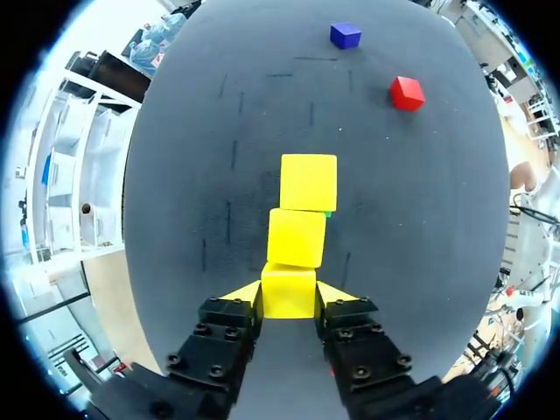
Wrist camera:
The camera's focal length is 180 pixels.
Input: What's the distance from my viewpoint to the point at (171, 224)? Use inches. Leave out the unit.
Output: 8
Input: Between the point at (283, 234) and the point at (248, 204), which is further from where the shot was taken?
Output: point at (248, 204)
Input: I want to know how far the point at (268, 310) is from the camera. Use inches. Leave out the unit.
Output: 4
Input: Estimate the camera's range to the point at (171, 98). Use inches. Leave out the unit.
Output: 8
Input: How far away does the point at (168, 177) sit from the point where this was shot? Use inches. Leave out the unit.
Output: 8
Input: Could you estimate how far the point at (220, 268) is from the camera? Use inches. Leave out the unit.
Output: 8
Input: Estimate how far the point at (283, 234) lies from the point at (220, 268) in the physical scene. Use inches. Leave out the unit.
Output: 5
